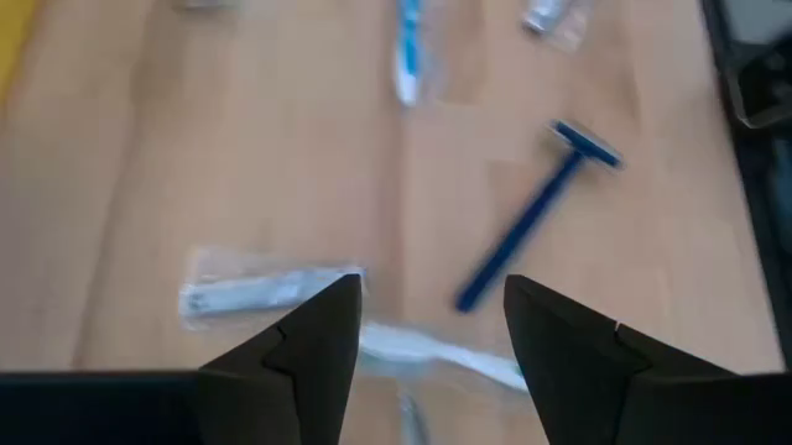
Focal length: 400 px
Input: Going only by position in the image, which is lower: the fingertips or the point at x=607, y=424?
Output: the point at x=607, y=424
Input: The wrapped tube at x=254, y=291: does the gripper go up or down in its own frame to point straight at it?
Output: down
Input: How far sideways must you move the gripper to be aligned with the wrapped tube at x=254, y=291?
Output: left by 7 cm
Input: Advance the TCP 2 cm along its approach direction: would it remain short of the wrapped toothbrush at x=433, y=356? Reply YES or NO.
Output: YES
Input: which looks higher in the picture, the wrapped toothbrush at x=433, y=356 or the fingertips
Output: the fingertips
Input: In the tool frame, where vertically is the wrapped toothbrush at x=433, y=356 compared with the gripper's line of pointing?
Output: down by 5 cm
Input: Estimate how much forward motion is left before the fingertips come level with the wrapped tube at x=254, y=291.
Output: 6 cm
